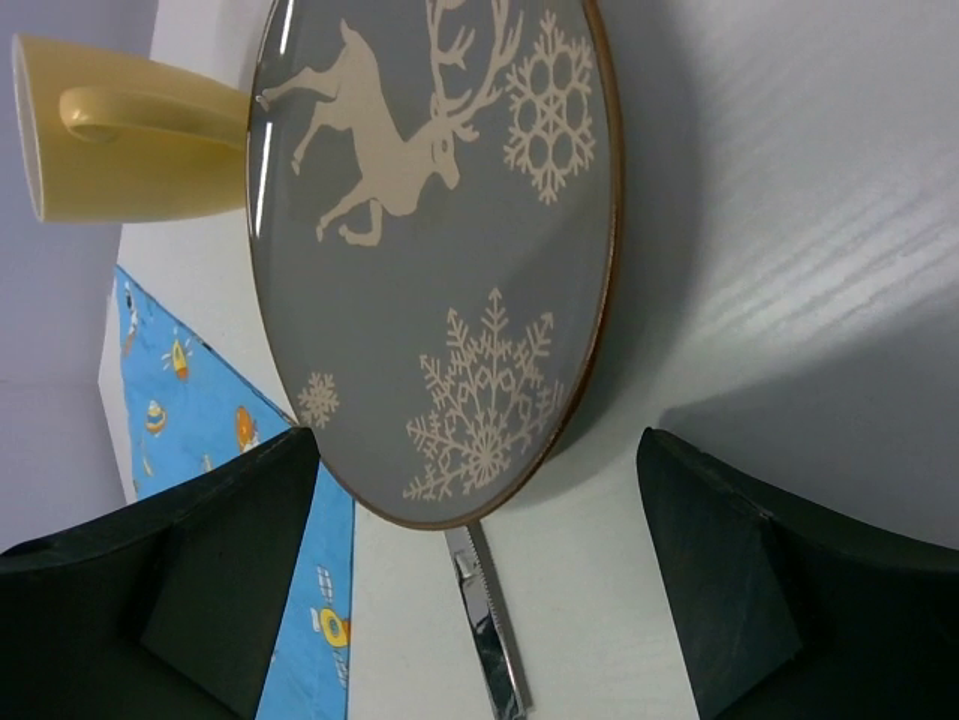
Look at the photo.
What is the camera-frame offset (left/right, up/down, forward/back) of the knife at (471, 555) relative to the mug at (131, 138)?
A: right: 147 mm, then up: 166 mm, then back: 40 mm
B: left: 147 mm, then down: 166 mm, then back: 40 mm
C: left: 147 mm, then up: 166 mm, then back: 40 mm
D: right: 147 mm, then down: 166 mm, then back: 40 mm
D

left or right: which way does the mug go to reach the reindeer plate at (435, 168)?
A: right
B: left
A

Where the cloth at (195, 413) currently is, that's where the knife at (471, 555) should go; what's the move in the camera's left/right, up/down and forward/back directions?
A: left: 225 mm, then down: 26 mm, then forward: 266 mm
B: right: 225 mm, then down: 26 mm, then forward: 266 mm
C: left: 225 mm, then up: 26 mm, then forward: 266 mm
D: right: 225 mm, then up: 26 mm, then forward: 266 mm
C

